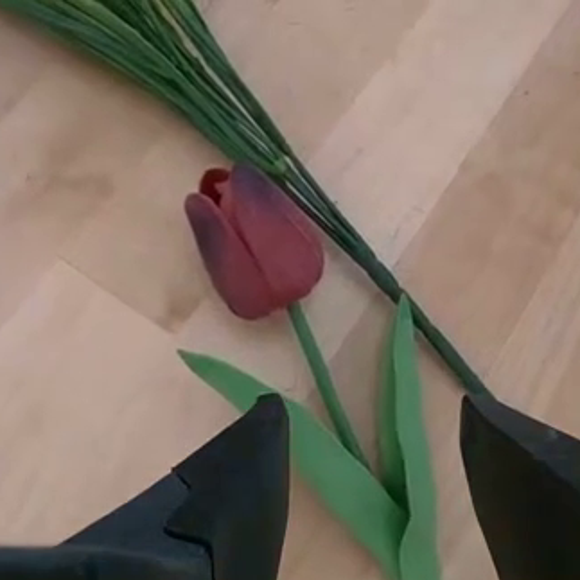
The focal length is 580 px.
Am I, at my fingertips, closer than 100mm to the dark red tulip at (255, 241)?

Yes.

